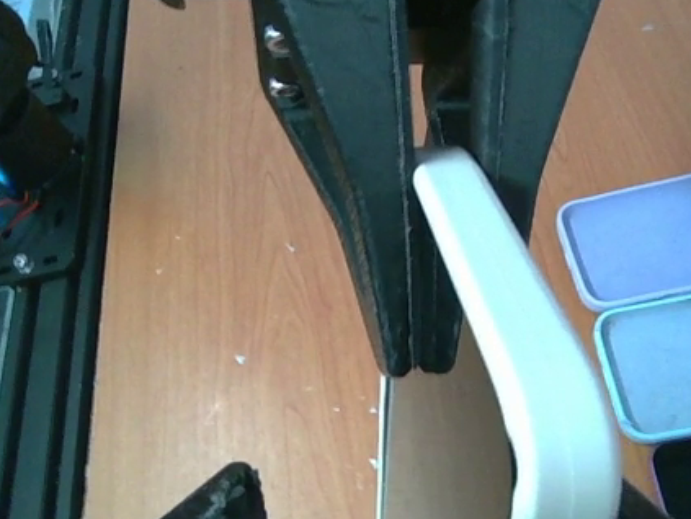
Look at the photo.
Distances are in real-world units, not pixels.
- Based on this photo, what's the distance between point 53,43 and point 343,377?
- 16.8 inches
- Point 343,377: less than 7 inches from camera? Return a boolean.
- False
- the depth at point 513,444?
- 2.6 inches
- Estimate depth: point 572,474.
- 2.5 inches
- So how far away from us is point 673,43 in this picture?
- 17.3 inches
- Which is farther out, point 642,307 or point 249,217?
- Point 249,217
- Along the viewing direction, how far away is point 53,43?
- 23.4 inches
